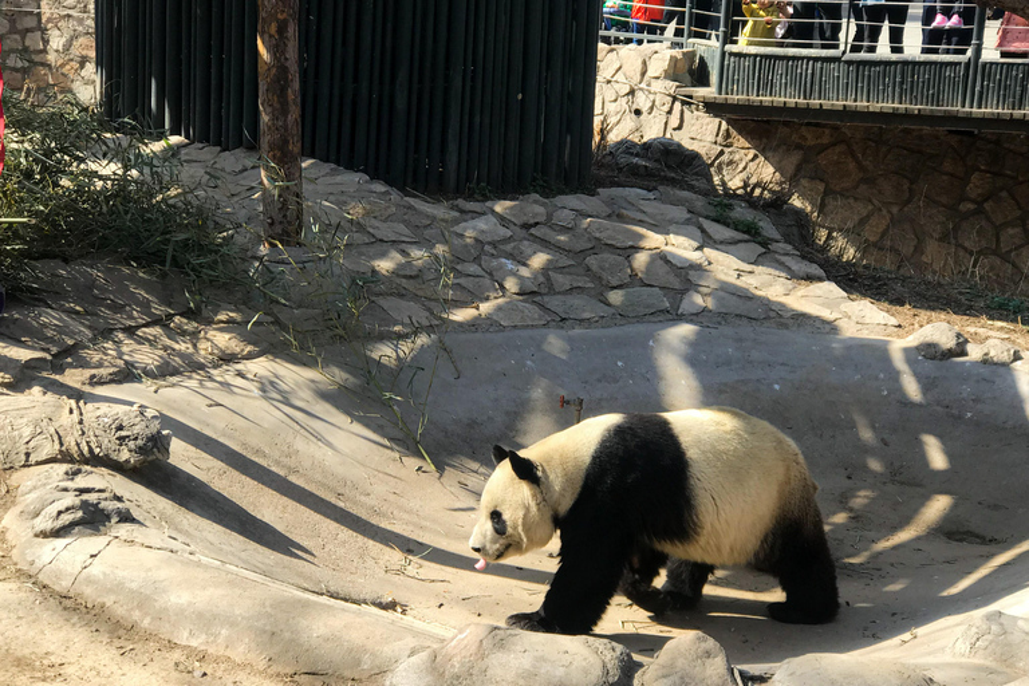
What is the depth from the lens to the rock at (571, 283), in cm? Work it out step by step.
Edges: (549, 279), (594, 286)
True span across the line of sight: about 36.3 cm
Span in the image = sqrt((594 - 549)^2 + (286 - 279)^2) = 46 px
Focal length: about 980 px
Distance = focal length * true span / span in the image = 980 * 36.3 / 46 = 773.3 cm
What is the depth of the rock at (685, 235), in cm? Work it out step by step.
Edges: (667, 237), (702, 237)
True span across the line of sight: about 31.6 cm
Span in the image = 702 - 667 = 35 px
Distance = focal length * true span / span in the image = 980 * 31.6 / 35 = 884.8 cm
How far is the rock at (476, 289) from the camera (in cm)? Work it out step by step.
Edges: (454, 279), (502, 295)
True span across the line of sight: about 38.8 cm
Span in the image = sqrt((502 - 454)^2 + (295 - 279)^2) = 51 px
Distance = focal length * true span / span in the image = 980 * 38.8 / 51 = 745.6 cm
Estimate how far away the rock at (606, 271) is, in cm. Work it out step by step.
Edges: (586, 265), (629, 265)
True span across the line of sight: about 36.0 cm
Span in the image = 629 - 586 = 43 px
Distance = focal length * true span / span in the image = 980 * 36.0 / 43 = 820.5 cm
